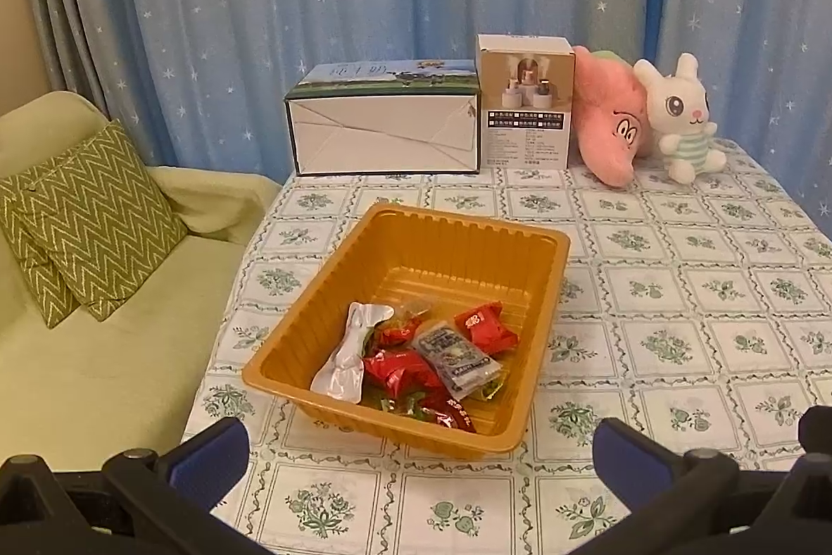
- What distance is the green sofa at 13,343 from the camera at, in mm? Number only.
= 966
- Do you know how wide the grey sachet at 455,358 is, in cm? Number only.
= 4.0
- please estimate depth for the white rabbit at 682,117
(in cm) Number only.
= 66.8
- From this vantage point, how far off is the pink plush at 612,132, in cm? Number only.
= 71.1
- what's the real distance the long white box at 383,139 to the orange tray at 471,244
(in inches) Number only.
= 10.7
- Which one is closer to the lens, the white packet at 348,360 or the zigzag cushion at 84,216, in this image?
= white packet
